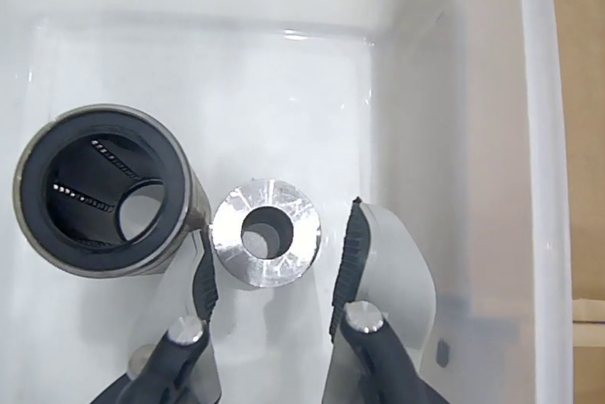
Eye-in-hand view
Would you mind estimating how wide the small aluminium bushing is in inches? 1.5
distance camera the small aluminium bushing
I need it in inches. 5.5
Please give distance of the larger linear bearing @ (104, 201) from the small aluminium bushing @ (268, 243). I need it in inches. 2.6
